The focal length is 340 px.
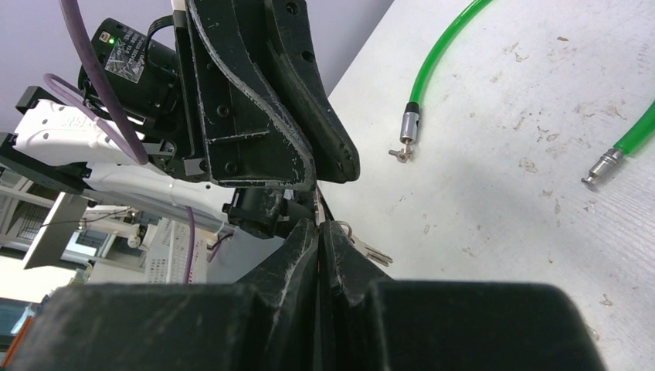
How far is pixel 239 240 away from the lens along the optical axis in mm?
805

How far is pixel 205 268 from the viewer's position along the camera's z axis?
879 mm

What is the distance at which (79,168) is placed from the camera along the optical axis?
0.43 m

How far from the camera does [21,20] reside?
531mm

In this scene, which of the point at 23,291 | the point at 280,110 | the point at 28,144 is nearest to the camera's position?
the point at 280,110

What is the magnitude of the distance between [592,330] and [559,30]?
11.40 inches

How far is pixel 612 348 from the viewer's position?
0.22 meters

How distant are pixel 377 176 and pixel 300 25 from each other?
328 mm

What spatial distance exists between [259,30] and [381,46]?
0.50 m

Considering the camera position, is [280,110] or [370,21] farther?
[370,21]

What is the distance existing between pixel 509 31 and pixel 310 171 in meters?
0.39

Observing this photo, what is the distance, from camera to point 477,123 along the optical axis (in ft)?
1.25

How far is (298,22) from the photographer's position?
0.606 ft

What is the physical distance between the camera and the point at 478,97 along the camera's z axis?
15.59 inches

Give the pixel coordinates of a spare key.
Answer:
(369, 250)

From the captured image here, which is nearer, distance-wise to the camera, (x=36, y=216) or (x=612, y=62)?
(x=612, y=62)

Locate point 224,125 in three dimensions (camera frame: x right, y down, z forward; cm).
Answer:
(-5.3, -3.1, 17.7)

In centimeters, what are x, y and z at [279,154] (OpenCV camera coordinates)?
(-2.0, -1.3, 14.7)
